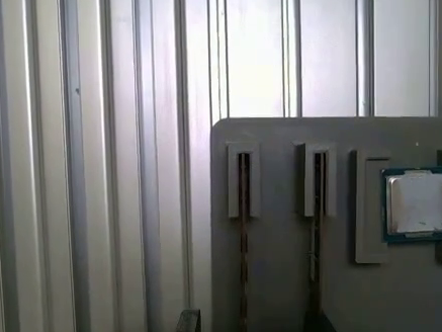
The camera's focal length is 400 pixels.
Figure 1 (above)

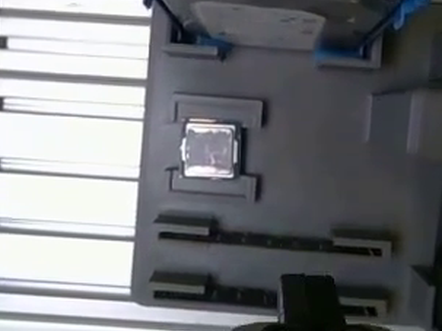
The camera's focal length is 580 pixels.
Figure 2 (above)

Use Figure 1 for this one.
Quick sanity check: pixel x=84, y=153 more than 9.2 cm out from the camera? yes
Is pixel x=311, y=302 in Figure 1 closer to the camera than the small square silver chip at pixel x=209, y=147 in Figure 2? yes
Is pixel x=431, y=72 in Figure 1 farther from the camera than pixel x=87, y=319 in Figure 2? no
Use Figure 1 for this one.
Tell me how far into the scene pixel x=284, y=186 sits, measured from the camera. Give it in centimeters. 20.7
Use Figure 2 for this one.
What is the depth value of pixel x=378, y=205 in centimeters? 36.3
